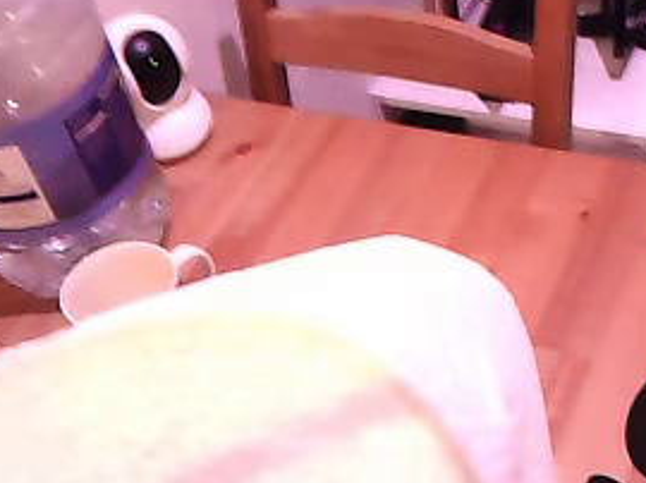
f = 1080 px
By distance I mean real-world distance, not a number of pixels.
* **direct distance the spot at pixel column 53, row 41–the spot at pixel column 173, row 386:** 67 cm.
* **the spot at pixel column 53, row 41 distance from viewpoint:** 74 cm.
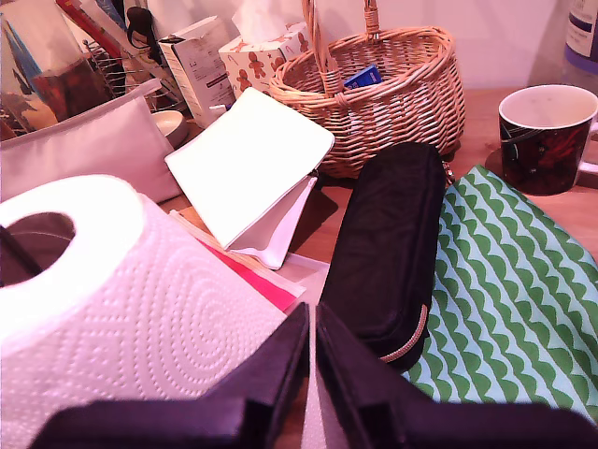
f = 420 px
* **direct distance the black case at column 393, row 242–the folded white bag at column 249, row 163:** 19 cm.
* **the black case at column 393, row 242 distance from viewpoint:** 33 cm.
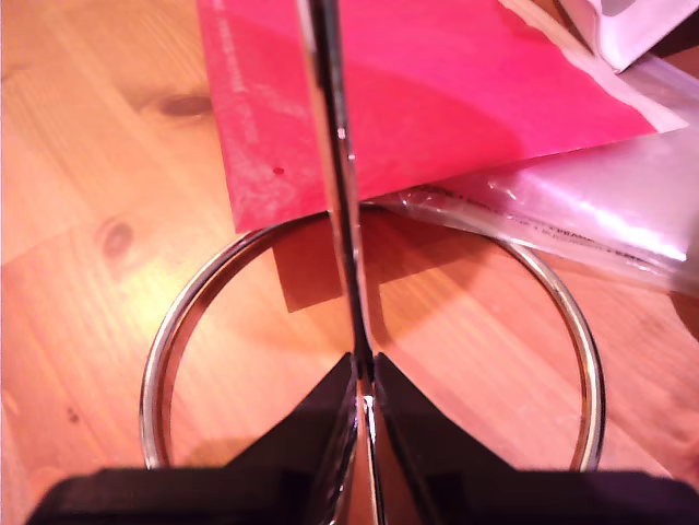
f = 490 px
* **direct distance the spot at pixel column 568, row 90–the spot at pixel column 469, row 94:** 4 cm.
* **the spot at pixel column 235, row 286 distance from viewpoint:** 18 cm.
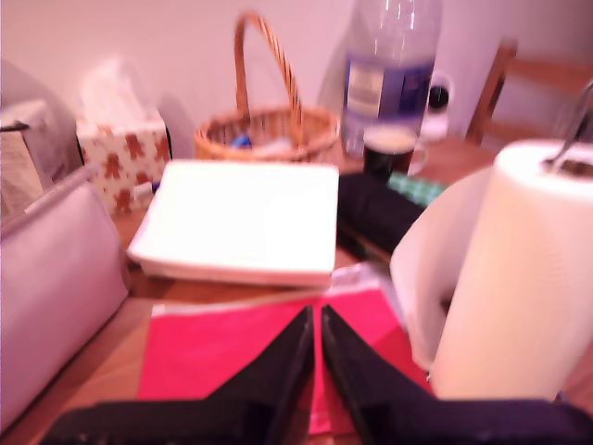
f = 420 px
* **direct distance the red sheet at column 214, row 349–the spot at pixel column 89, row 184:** 20 cm.
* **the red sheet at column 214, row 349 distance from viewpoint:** 41 cm.
